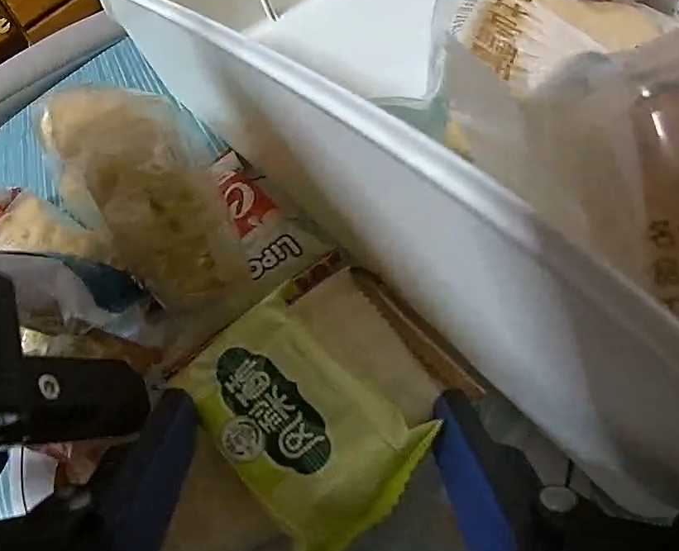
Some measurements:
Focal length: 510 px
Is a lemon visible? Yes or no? no
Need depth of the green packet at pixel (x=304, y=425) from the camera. about 11.4 cm
